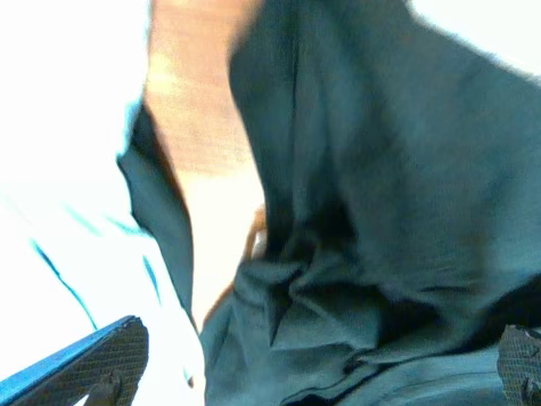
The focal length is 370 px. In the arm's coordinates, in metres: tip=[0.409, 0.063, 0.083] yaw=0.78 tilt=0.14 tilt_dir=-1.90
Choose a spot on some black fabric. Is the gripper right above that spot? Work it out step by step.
Black fabric: pixel (161, 216)
Spot straight below the gripper: (347, 184)
Offset right in the image ≈ -0.093 m
Offset up in the image ≈ -0.020 m
Image right, in the arm's axes = (cos(yaw), sin(yaw)) = (cos(0.78), sin(0.78)) = (0.711, 0.703)
Image up, in the arm's axes = (-sin(yaw), cos(yaw)) = (-0.703, 0.711)
Move = offset right * image right + offset up * image up = -0.093 * (0.711, 0.703) + (-0.020) * (-0.703, 0.711) = (-0.052, -0.080) m
Target = tip + move = (0.409, 0.063) + (-0.052, -0.080) = (0.357, -0.017) m
Length of the move = sqrt((-0.052)^2 + (-0.080)^2) = 0.095 m
Lined up (within 0.02 m)? 0.095 >= 0.02, so no
